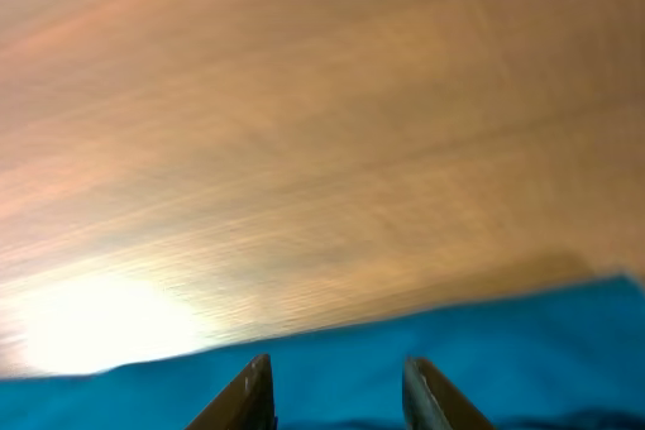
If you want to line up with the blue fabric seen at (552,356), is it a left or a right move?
right
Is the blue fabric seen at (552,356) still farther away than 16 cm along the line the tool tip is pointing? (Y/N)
N
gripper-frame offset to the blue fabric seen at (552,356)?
right 9.2 cm, down 6.0 cm, forward 7.2 cm
